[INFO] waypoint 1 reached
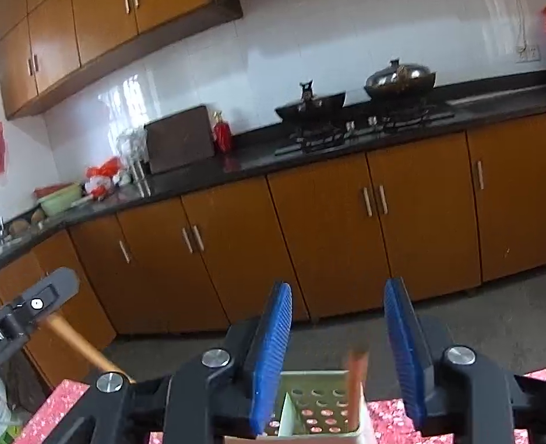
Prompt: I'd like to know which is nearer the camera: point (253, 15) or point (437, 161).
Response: point (437, 161)

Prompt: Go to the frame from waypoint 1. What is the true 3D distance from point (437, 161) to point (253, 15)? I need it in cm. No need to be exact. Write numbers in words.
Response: one hundred twenty-two centimetres

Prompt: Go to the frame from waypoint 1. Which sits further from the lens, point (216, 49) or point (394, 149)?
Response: point (216, 49)

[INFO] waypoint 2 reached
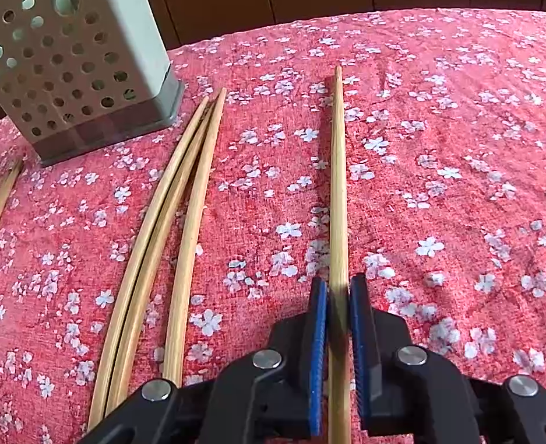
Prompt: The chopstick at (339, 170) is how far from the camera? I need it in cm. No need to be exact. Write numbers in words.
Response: sixteen centimetres

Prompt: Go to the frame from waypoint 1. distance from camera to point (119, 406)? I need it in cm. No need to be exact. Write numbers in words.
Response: seven centimetres

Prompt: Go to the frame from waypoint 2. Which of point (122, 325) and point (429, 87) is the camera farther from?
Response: point (429, 87)

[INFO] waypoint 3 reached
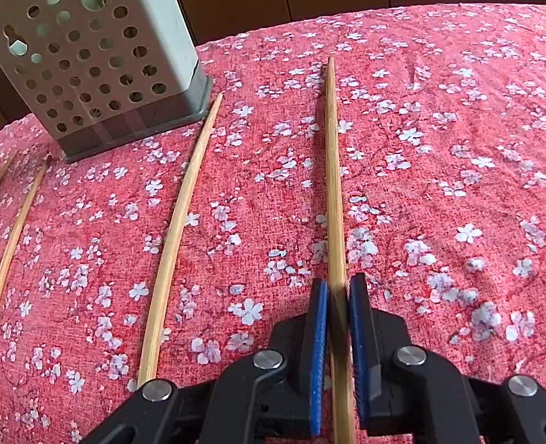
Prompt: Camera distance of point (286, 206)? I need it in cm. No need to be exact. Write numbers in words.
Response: seventeen centimetres

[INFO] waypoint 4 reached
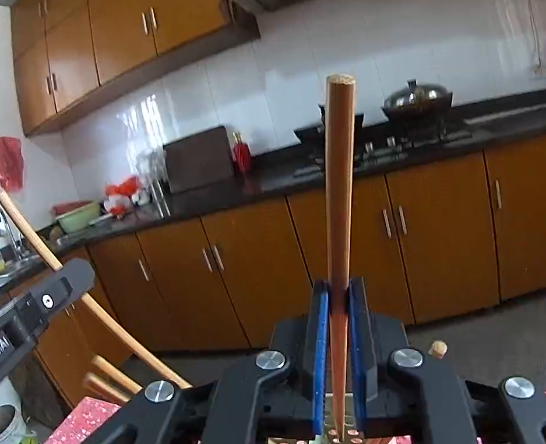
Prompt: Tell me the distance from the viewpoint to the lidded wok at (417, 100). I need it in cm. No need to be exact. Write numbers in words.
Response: one hundred thirty centimetres

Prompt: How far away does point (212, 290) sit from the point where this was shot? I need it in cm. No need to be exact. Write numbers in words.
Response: one hundred sixty centimetres

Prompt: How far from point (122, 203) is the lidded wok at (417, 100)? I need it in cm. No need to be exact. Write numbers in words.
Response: one hundred seventy-four centimetres

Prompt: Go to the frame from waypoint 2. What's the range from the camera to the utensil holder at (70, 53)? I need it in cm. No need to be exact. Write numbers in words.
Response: eighteen centimetres

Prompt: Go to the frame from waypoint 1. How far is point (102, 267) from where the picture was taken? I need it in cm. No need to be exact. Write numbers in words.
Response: one hundred seventy-three centimetres

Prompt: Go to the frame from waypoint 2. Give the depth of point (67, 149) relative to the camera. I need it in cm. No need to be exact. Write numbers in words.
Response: twenty-four centimetres

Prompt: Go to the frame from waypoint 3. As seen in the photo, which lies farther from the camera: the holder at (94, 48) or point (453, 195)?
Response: the holder at (94, 48)

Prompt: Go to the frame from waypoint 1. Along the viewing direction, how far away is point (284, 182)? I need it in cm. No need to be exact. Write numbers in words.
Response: one hundred thirty-five centimetres

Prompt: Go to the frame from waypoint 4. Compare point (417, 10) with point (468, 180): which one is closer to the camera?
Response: point (468, 180)

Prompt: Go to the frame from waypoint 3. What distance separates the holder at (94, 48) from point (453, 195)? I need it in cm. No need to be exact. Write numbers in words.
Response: twenty-two centimetres

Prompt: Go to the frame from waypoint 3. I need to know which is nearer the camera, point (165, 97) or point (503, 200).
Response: point (503, 200)

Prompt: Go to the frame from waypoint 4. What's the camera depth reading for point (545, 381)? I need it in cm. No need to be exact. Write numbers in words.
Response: eighty-five centimetres

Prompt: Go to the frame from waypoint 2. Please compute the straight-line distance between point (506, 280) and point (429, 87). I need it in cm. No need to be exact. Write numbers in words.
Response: fourteen centimetres

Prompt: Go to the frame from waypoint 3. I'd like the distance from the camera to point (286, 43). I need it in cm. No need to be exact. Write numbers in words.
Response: twenty-seven centimetres

